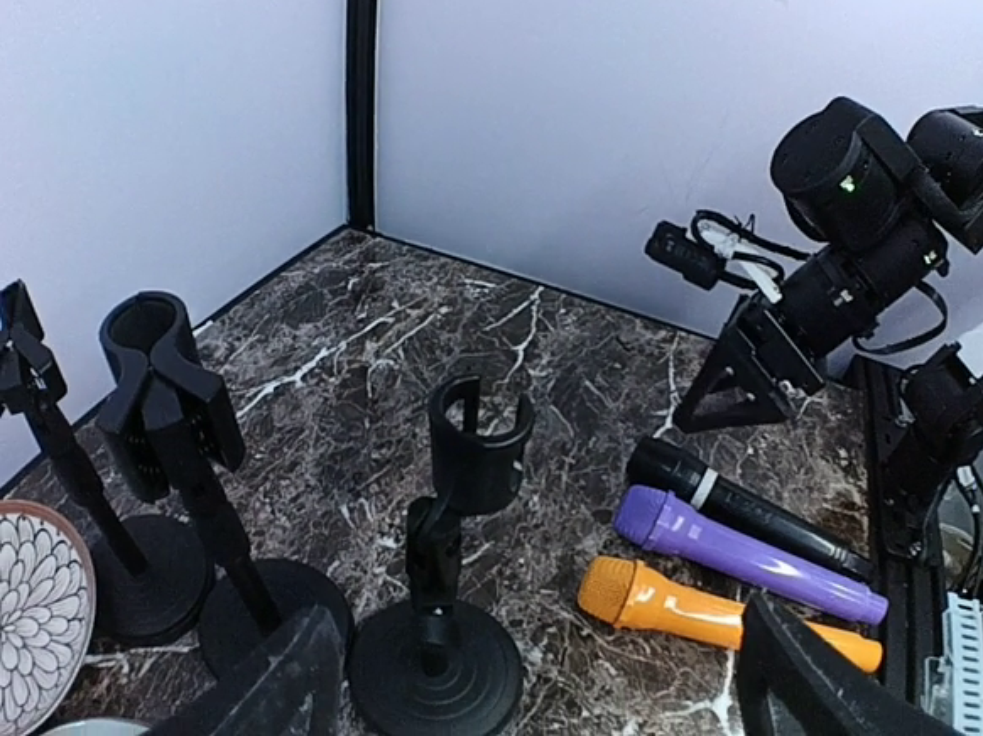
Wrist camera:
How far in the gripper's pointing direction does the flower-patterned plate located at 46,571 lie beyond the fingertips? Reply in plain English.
About 5.6 in, forward only.
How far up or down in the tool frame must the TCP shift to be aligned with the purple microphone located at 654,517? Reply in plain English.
Move the gripper 7.7 in down.
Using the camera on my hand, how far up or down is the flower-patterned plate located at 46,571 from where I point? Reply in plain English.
Move 8.0 in down.
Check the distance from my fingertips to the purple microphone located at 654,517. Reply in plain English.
It's 12.8 in.
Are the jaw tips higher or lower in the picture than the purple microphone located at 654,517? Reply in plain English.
In the picture, the jaw tips appear lower than the purple microphone located at 654,517.
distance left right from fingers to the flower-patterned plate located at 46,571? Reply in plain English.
Approximately 14.5 in to the left.
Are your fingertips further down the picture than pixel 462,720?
No.
